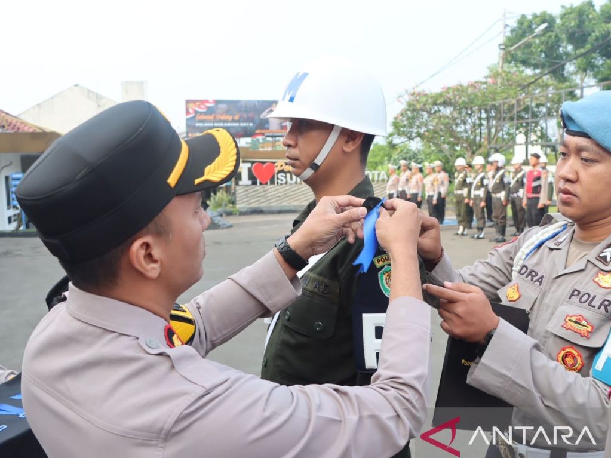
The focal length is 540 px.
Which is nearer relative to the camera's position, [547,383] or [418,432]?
[418,432]

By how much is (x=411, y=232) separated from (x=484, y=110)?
2456cm

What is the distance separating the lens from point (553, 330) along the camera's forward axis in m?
1.53

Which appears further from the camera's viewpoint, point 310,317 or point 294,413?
point 310,317

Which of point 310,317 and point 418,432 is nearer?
point 418,432

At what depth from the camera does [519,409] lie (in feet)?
5.20

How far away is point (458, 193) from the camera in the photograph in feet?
49.1

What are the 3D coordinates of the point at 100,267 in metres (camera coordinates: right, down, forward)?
(-0.41, 0.08, 1.08)

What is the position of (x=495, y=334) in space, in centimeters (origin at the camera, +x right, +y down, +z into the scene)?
(48, 26, 136)

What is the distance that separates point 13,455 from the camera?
1.48 metres

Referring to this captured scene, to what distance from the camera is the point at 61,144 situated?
1031 millimetres

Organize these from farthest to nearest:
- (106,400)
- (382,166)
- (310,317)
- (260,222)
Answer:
(382,166)
(260,222)
(310,317)
(106,400)

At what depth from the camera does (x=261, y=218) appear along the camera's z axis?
2083 cm

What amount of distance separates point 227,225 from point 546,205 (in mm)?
9355

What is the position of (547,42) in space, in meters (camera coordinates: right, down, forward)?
(14.56, -11.23, 32.46)

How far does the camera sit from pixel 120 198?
101cm

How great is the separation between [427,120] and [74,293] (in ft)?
83.9

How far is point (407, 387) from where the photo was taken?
1.09 metres

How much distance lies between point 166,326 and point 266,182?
23355 mm

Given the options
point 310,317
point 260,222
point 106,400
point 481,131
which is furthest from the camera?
point 481,131

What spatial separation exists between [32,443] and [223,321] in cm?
64

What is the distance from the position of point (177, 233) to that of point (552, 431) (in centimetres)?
115

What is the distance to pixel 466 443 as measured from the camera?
3430 millimetres
